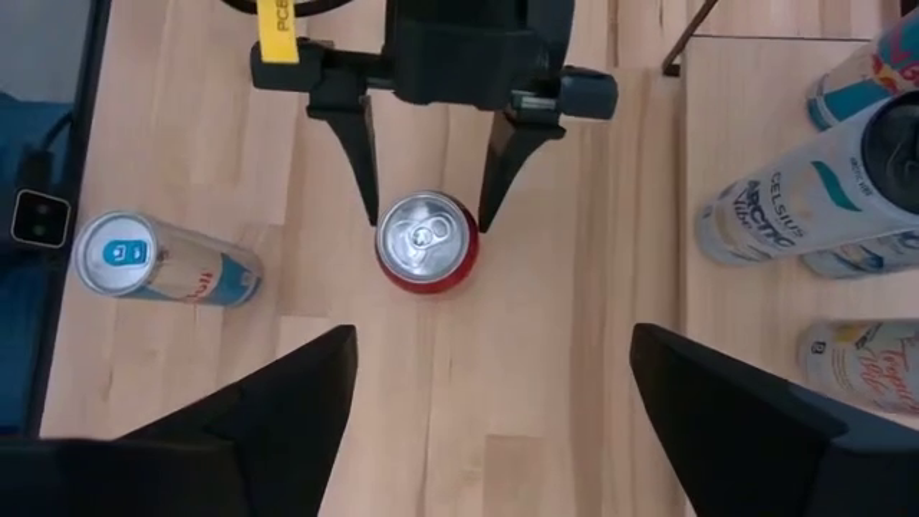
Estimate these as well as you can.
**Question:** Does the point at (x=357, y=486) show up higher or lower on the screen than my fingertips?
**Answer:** Lower

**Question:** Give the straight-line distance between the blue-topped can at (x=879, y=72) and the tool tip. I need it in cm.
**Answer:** ~33.3 cm

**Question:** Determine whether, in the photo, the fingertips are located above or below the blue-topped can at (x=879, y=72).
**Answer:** Below

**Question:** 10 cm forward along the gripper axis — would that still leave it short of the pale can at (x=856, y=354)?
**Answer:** Yes

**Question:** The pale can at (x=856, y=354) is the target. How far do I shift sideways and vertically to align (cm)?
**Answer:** 22.8 cm right / 9.2 cm down

